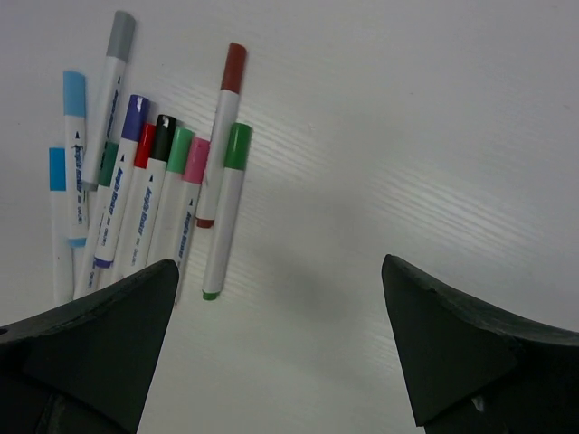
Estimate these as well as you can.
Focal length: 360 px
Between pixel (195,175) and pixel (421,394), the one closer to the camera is pixel (421,394).
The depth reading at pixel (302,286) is 24.6 cm.
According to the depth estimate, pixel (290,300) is 24.8 cm from the camera.
